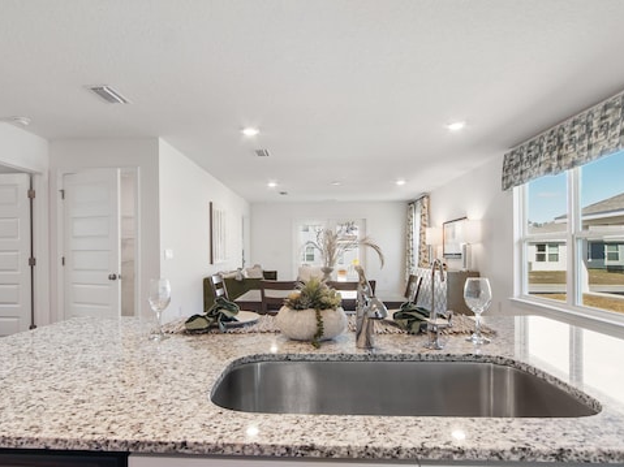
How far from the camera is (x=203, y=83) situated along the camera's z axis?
2645 millimetres

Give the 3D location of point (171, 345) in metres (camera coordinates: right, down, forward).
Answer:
(-0.46, 0.36, 1.33)

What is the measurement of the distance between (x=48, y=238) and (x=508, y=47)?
13.5 feet

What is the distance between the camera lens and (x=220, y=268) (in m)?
6.78

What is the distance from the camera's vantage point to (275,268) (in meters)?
9.96

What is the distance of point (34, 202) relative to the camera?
3942 mm

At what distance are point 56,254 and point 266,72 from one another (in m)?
2.94

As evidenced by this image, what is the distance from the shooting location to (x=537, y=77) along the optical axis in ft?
8.77

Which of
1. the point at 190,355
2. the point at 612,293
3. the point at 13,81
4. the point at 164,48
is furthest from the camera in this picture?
the point at 612,293

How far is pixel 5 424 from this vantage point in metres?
0.73

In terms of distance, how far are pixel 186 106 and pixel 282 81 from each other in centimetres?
86

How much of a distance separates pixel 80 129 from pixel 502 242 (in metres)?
4.61

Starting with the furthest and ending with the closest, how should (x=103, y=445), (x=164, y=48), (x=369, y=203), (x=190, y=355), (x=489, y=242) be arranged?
1. (x=369, y=203)
2. (x=489, y=242)
3. (x=164, y=48)
4. (x=190, y=355)
5. (x=103, y=445)

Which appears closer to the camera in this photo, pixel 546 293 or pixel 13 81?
pixel 13 81

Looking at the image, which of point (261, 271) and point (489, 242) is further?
point (261, 271)

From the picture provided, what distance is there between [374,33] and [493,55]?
73 cm

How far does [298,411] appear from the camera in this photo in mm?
1277

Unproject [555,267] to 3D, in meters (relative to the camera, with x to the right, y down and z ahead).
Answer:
(2.37, 0.33, 4.27)

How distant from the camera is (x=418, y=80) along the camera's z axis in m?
2.65

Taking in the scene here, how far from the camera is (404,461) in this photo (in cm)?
70

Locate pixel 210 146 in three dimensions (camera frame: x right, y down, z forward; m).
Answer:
(-1.07, -0.91, 4.32)

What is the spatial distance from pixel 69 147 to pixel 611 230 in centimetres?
481
